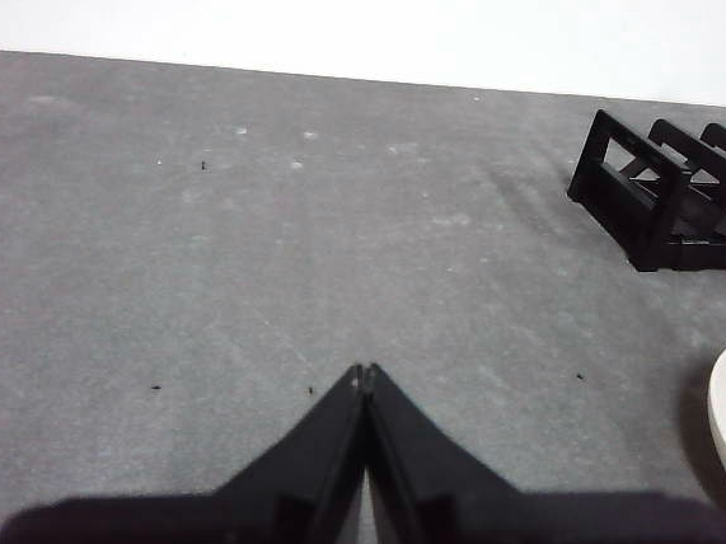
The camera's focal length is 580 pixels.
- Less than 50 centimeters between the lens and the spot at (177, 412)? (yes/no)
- yes
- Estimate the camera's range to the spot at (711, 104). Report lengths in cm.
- Roughly 82.0 centimeters from the viewpoint.
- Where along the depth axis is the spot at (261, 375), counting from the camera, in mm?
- The spot at (261, 375) sits about 288 millimeters away.
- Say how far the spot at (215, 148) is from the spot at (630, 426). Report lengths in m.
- Straight line: 0.383 meters.
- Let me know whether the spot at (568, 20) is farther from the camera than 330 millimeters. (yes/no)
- yes
